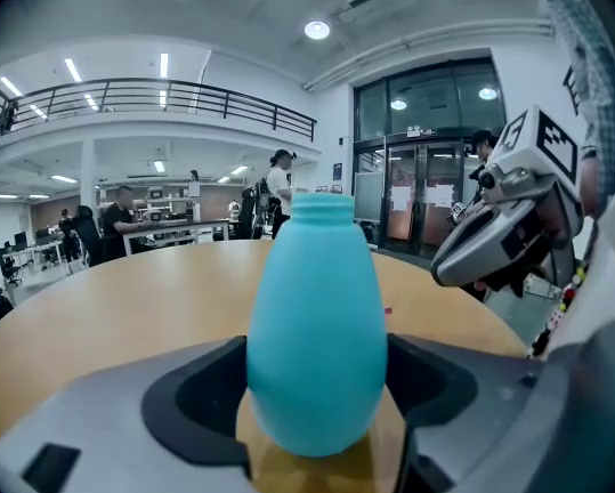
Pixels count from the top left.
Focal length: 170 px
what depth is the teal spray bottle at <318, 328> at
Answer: 0.069m
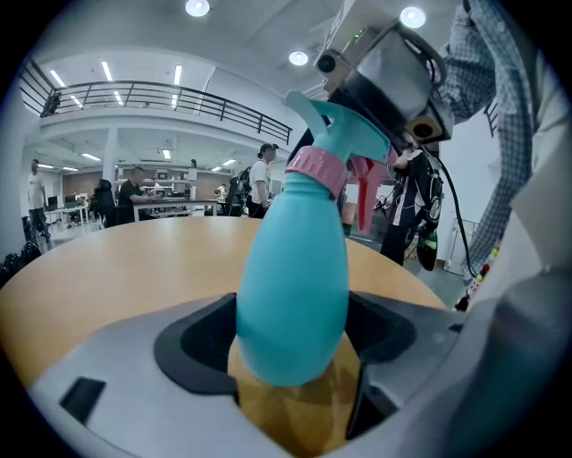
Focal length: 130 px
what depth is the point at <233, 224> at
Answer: 0.537m
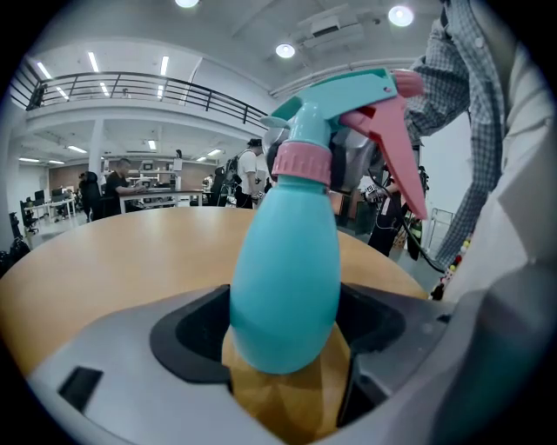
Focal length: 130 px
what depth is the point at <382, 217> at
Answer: 0.897m
